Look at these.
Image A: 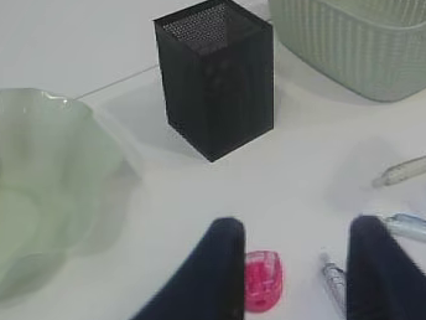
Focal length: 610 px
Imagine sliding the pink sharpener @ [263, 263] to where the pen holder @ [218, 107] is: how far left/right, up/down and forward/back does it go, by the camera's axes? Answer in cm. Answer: 3.9 cm left / 10.6 cm up / 7.8 cm forward.
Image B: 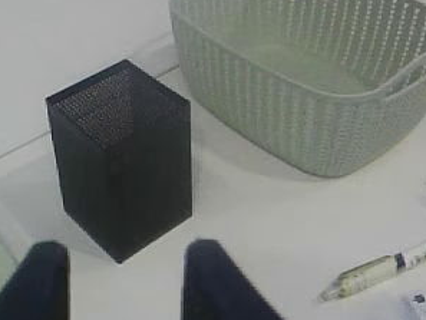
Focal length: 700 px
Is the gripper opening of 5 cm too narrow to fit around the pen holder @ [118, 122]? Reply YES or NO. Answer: YES.
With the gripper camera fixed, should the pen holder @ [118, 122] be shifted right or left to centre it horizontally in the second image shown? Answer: Right.
